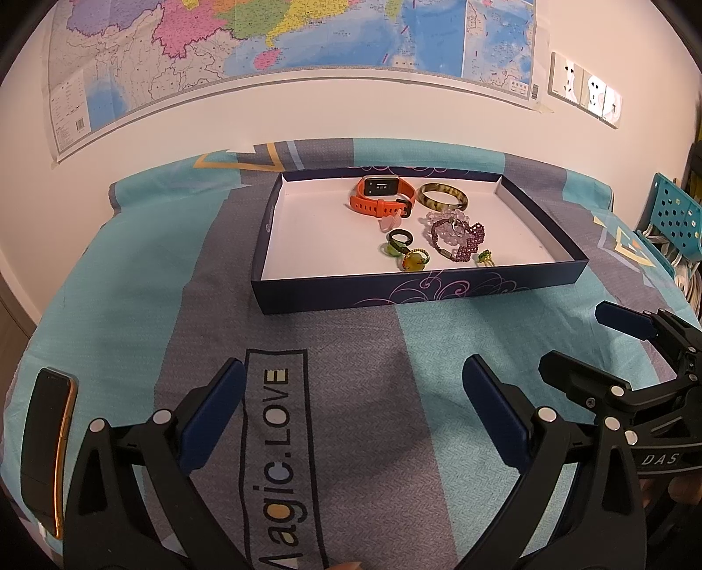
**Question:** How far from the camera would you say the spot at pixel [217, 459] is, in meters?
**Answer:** 0.108 m

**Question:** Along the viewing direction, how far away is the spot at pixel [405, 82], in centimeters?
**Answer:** 29.9 cm

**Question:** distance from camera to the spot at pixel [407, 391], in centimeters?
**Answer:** 14.5 cm

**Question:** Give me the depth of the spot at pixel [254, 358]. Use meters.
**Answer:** 0.156 m

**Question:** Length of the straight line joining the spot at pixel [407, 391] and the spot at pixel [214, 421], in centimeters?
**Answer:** 10.7 cm

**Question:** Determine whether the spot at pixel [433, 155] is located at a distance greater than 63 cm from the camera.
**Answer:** no

